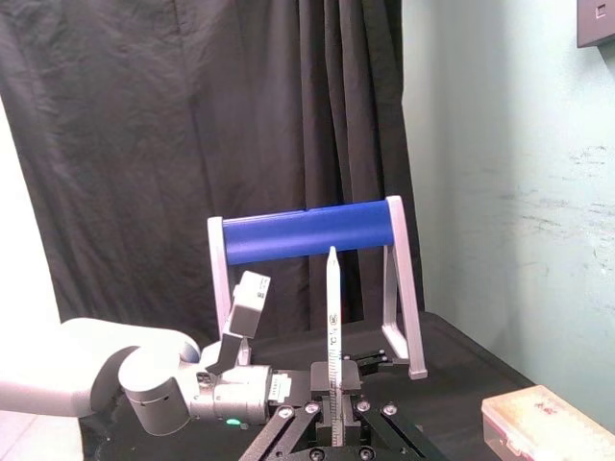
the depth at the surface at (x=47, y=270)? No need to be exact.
139 cm
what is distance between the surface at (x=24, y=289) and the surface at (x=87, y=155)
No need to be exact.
52 cm
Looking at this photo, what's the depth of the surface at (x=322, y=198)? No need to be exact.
108 cm
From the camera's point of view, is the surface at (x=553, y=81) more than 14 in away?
yes
